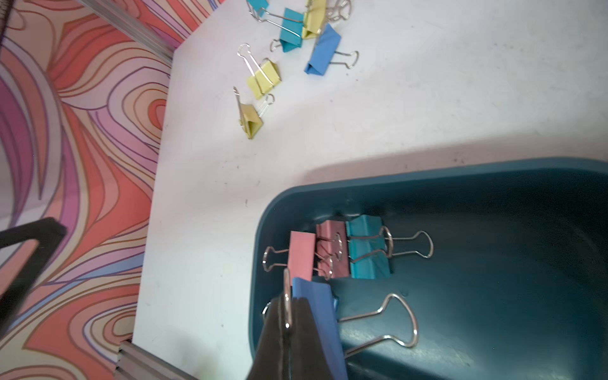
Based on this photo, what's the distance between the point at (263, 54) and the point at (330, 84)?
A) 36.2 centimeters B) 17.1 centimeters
B
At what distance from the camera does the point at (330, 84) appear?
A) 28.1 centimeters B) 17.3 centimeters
A
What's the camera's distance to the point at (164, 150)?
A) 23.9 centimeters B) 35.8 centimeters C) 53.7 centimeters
C
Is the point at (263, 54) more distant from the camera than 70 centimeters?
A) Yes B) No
B
